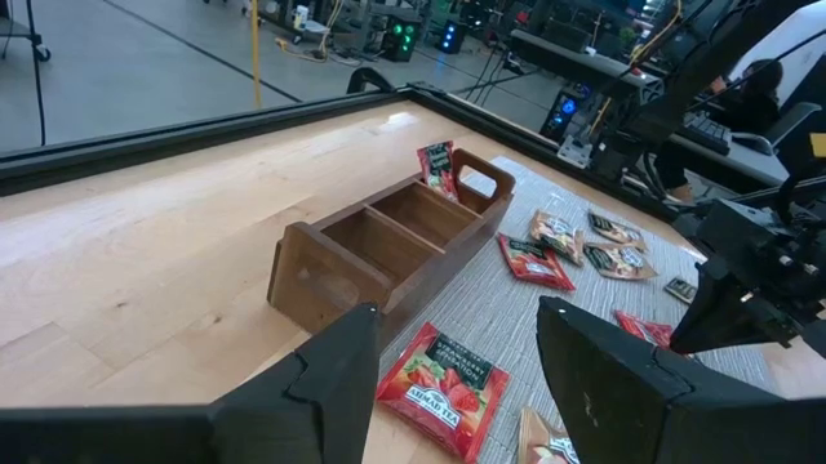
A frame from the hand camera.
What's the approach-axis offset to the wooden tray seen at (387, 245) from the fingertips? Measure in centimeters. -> Around 18.5 cm
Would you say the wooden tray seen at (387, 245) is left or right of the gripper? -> Left
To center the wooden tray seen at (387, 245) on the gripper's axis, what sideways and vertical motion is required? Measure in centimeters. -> 3.2 cm to the left / 5.4 cm down
